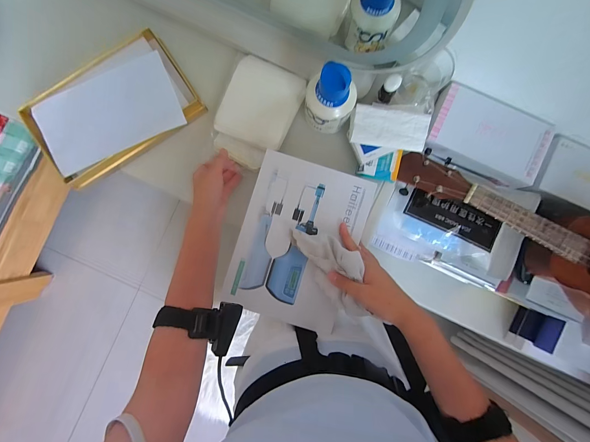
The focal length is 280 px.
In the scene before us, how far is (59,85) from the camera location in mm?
488

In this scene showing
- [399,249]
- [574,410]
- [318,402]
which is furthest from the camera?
[574,410]

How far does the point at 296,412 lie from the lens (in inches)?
11.51

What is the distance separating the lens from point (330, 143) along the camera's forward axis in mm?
529

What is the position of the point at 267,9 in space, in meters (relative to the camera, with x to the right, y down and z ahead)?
(-0.051, -0.387, 0.520)

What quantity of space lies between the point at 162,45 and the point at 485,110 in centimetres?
57.8

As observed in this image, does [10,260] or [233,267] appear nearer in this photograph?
[233,267]

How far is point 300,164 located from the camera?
1.492 ft

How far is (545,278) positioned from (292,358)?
0.55 meters

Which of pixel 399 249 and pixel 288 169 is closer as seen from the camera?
pixel 288 169

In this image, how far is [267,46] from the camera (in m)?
0.51

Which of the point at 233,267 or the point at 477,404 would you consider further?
the point at 233,267

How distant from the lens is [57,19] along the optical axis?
60.7cm

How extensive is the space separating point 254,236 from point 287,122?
0.700 ft

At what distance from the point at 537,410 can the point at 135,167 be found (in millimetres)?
1878

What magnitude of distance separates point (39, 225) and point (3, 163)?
0.48 m

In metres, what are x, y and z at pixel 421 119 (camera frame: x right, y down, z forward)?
(0.205, -0.164, 0.461)

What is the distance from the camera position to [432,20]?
0.34 metres

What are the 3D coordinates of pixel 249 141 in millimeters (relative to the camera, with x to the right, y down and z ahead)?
(-82, -143, 514)

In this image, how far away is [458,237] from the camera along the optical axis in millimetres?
532

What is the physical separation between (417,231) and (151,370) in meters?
0.48

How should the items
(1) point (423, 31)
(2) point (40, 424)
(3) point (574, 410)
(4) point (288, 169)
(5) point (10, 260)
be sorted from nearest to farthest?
(1) point (423, 31)
(4) point (288, 169)
(3) point (574, 410)
(5) point (10, 260)
(2) point (40, 424)

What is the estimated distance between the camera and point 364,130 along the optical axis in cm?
46.8
